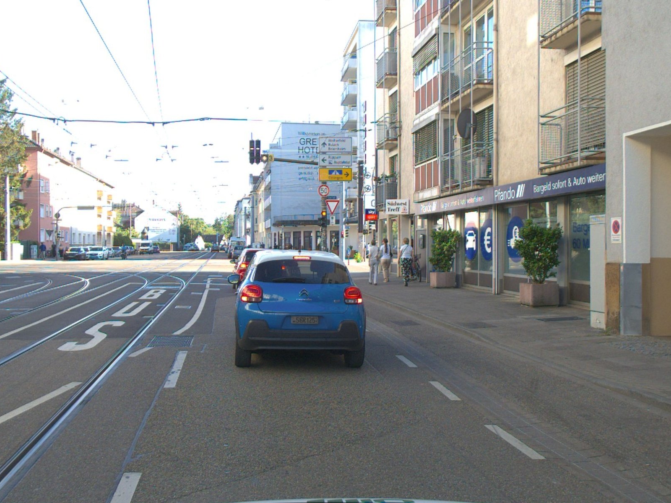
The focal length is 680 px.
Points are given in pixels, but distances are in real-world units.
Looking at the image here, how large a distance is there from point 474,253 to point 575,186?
7.36 metres

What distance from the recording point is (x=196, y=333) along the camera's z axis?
39.9 feet

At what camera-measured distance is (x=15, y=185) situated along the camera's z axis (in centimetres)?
6816

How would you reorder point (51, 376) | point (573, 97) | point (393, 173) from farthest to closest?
point (393, 173) → point (573, 97) → point (51, 376)

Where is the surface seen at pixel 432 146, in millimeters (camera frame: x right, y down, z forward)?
(3389, -3521, 23740)

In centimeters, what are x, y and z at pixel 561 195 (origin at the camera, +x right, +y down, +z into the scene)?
(520, -123, 1567)

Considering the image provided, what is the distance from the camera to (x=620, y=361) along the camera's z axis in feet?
29.2

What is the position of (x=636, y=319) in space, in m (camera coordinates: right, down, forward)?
(4.81, 1.04, 10.92)

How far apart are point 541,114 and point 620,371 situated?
389 inches

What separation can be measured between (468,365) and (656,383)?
246cm

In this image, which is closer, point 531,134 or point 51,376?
point 51,376

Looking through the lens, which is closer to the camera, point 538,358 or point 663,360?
point 663,360

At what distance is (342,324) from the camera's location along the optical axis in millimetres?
8272

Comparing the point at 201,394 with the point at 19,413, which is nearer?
the point at 19,413

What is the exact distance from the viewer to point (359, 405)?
6.82m

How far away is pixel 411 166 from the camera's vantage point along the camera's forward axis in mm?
28457

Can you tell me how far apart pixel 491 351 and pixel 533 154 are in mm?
8347

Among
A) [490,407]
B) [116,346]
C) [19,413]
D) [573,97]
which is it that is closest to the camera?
[19,413]

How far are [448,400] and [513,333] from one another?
490 centimetres

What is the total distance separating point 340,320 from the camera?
27.1ft

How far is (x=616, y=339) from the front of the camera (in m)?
10.7

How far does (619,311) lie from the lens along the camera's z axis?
36.7 ft

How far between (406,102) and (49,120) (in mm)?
14385
